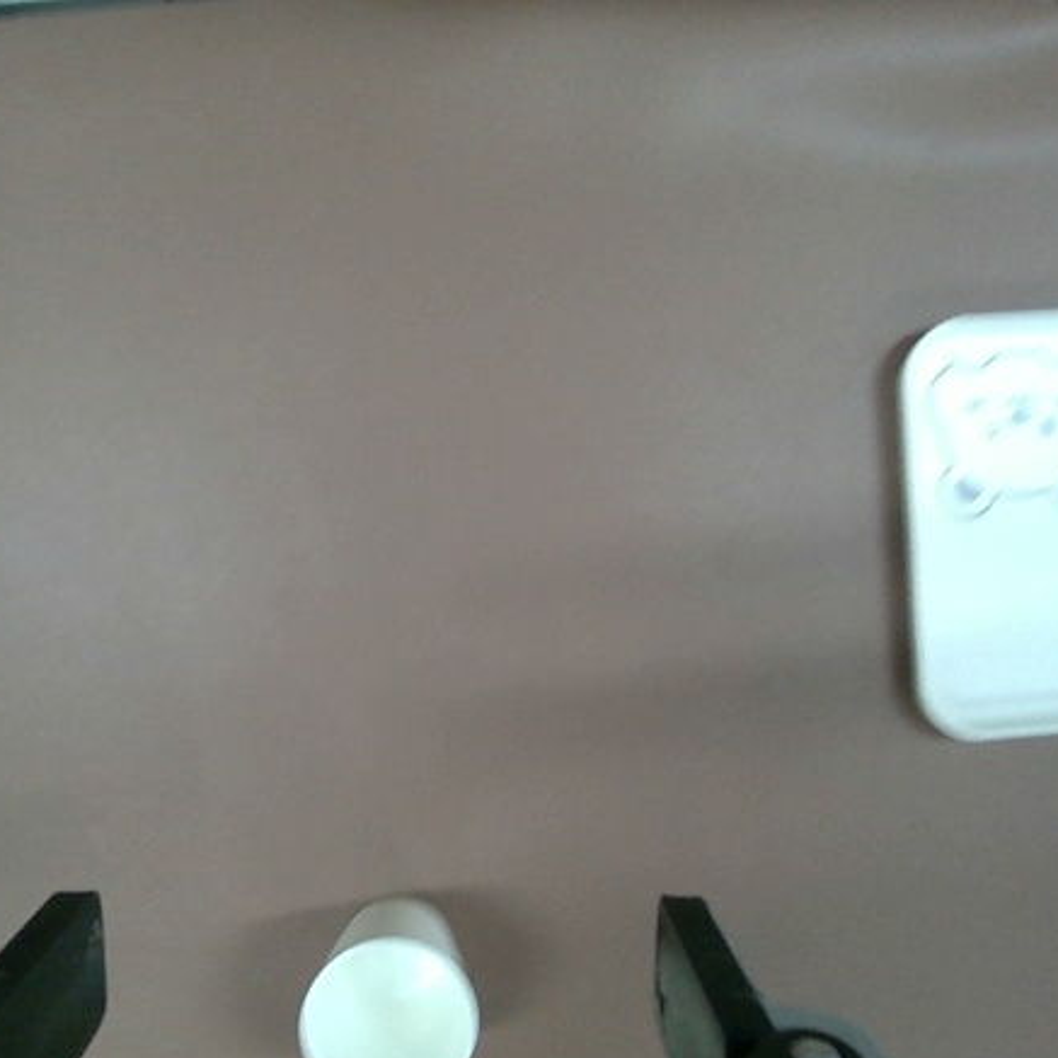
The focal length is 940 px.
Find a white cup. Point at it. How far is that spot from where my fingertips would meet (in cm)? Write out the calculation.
Where the fingertips would meet: pixel (379, 946), depth ≈ 16.4 cm
White cup: pixel (391, 1010), depth ≈ 41.8 cm
Forward = object depth - fingertip depth = 41.8 - 16.4 = 25.4 cm
Right of the fingertips ≈ -1.1 cm
Down from the fingertips ≈ 12.5 cm
Distance = √(forward² + right² + down²) = √(25.4² + (-1.1)² + 12.5²) = 28.3 cm
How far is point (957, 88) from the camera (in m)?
0.497
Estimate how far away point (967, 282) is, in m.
0.499
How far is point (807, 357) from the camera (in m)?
0.497
